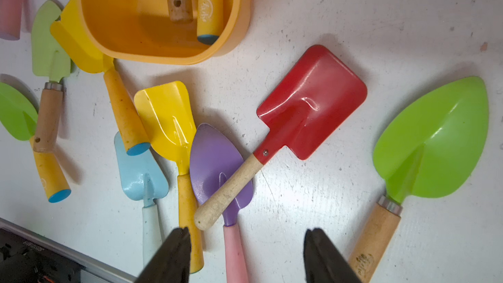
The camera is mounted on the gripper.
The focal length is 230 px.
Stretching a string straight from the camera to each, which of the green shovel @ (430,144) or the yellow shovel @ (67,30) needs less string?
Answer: The green shovel
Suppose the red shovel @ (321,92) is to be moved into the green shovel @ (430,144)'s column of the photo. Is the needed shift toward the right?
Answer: Yes
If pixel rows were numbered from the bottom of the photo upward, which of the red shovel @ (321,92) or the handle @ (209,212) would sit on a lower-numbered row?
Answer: The handle
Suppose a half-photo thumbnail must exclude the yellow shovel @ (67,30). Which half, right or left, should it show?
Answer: Right
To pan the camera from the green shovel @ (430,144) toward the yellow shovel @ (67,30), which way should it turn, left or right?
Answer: Left
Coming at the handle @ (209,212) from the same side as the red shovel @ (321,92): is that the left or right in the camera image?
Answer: Right
